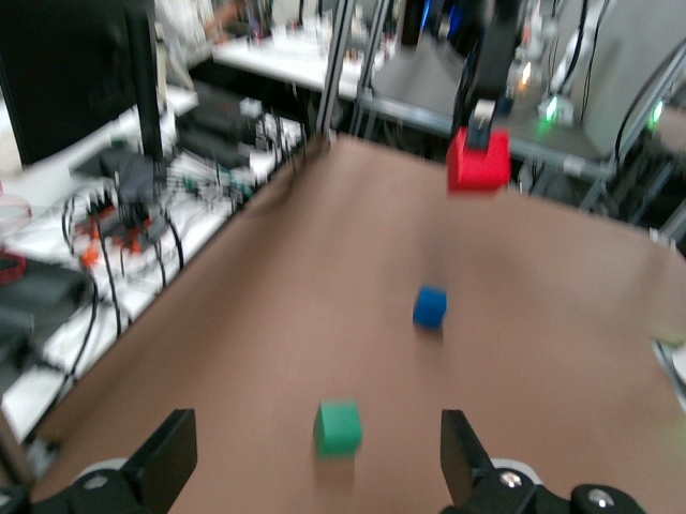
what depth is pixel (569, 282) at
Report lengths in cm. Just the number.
101.9
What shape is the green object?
It is roughly a cube.
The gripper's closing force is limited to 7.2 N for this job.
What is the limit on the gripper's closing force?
7.2 N
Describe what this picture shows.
A robot workspace with a brown tabletop holding a few small coloured objects, with gripper parts at the bottom edge and cables, a monitor and metal framing in the background.
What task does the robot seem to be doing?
Picking up or moving coloured blocks
